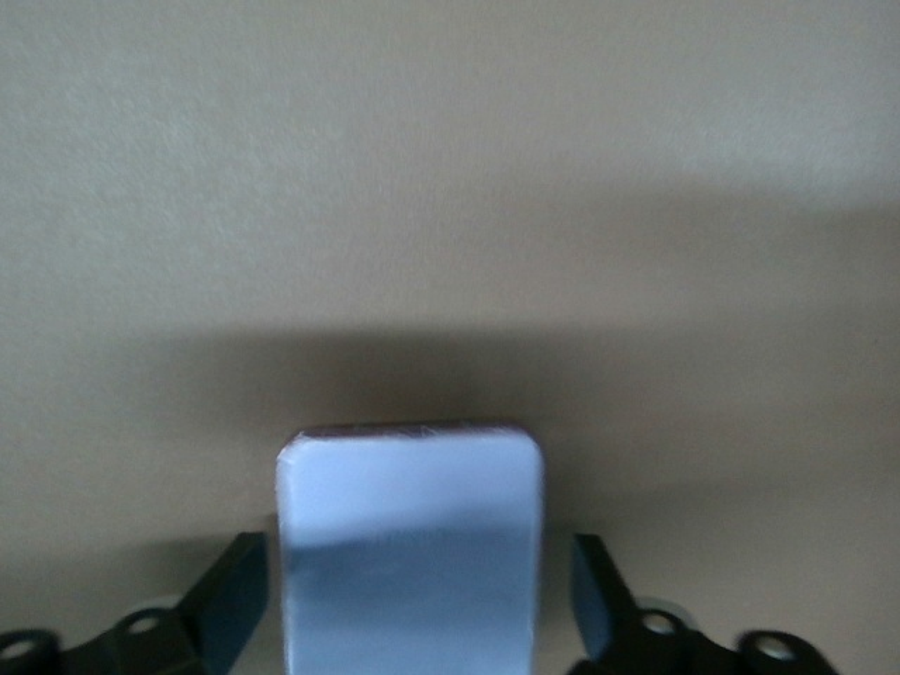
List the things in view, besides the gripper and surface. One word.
Block
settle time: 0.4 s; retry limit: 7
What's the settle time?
0.4 s
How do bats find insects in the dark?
Many bats use echolocation, listening for the echoes of their calls.
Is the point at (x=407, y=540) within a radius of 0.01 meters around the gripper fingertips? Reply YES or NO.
NO
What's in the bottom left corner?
A black gripper finger
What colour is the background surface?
Greyish beige
